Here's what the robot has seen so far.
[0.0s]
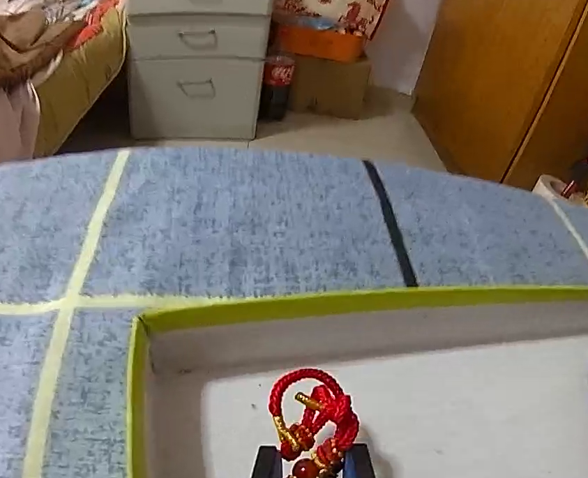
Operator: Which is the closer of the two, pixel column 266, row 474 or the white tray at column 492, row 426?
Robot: Pixel column 266, row 474
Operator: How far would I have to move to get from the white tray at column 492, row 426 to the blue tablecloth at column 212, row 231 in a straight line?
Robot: 0.156 meters
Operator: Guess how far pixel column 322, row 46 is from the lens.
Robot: 1.349 meters
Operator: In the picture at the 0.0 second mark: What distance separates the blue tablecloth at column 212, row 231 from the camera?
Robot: 0.210 meters
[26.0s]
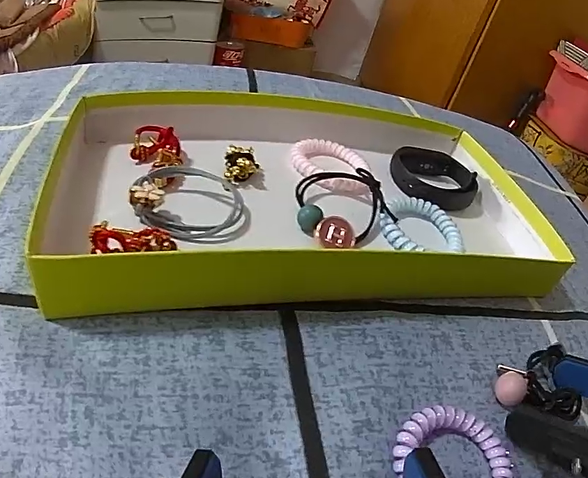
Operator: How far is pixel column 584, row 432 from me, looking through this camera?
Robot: 0.124 meters
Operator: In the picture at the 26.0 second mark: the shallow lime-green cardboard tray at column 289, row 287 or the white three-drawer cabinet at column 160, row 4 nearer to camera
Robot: The shallow lime-green cardboard tray
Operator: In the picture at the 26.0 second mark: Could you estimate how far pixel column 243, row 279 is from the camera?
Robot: 0.162 meters
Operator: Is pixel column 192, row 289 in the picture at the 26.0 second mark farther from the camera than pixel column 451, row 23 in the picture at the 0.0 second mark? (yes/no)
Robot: No
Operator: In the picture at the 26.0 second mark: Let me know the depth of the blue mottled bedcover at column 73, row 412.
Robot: 0.123 meters
